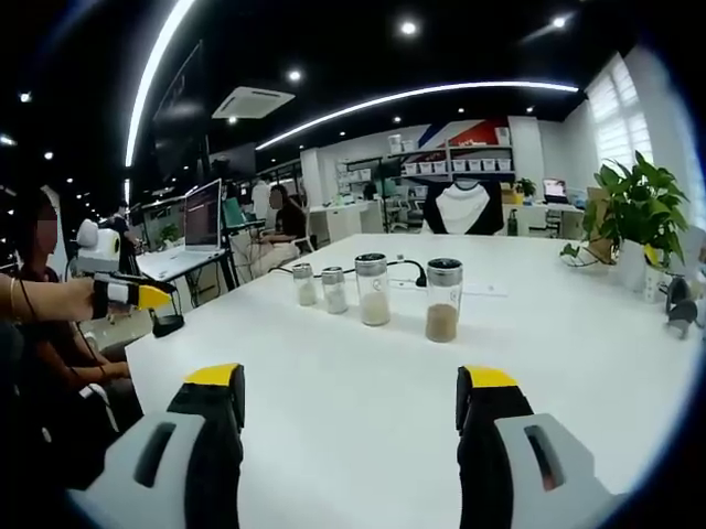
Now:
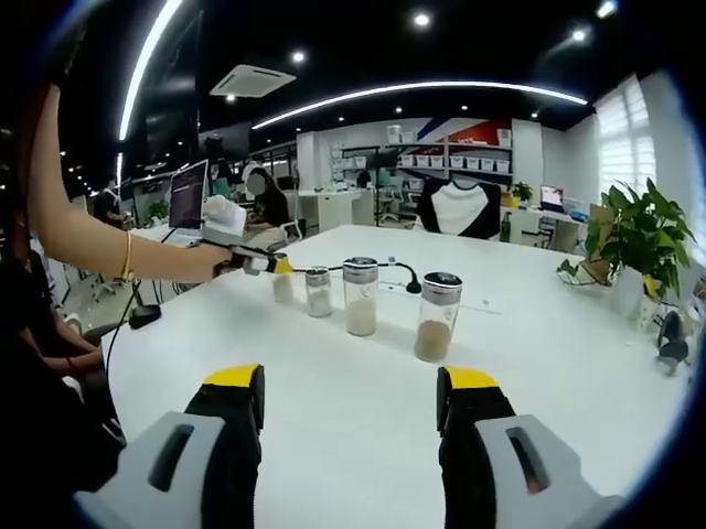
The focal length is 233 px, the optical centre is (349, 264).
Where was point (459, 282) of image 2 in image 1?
[460, 264]
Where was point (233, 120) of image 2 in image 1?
[237, 142]
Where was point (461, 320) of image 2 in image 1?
[467, 302]
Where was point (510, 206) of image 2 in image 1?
[514, 203]
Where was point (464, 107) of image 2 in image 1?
[461, 110]
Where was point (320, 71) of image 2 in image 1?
[318, 86]
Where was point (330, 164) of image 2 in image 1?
[336, 179]
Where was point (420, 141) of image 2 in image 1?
[422, 148]
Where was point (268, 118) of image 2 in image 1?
[271, 138]
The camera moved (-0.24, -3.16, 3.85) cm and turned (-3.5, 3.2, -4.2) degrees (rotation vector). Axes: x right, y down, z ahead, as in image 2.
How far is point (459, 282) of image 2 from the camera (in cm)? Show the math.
In image 1: (460, 264)
Lens distortion: too large to triangulate
Depth by eye ~ 27.8 cm
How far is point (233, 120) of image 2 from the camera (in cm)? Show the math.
In image 1: (237, 142)
Lens distortion: too large to triangulate
Depth by eye ~ 362.7 cm
